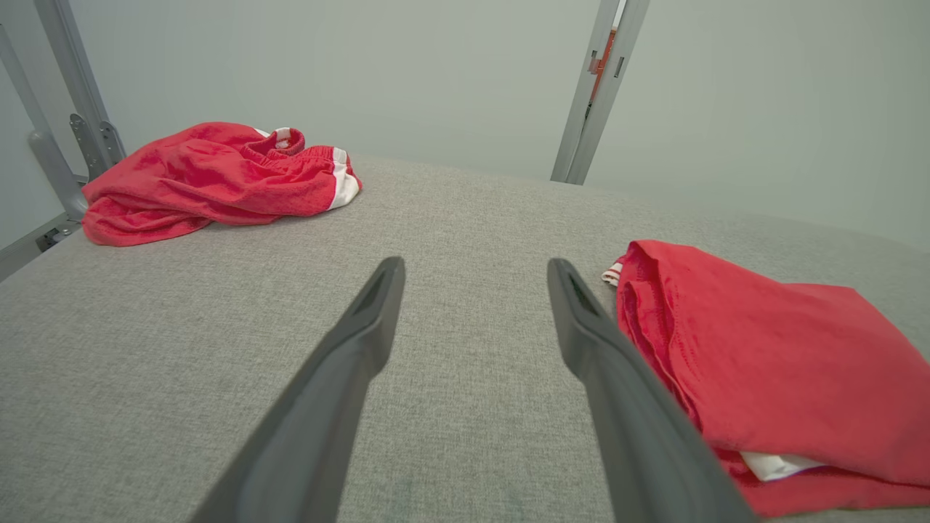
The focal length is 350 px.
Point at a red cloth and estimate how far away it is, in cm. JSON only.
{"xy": [224, 173], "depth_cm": 27.5}
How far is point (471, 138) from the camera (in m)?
0.72
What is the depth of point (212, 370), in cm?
18.5
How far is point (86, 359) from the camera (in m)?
0.18
